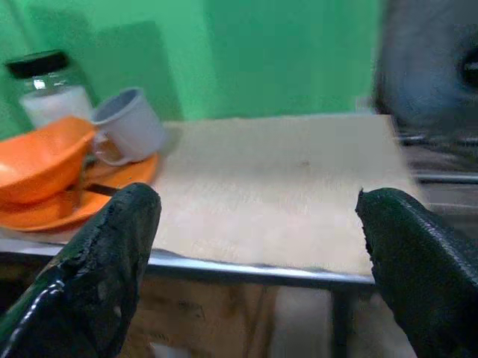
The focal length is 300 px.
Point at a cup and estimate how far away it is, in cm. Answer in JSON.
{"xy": [125, 118], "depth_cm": 40.2}
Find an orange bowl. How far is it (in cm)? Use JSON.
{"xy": [52, 148], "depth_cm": 48.0}
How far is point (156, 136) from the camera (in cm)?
44.5
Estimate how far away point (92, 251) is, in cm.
6.2
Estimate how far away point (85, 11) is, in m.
0.522
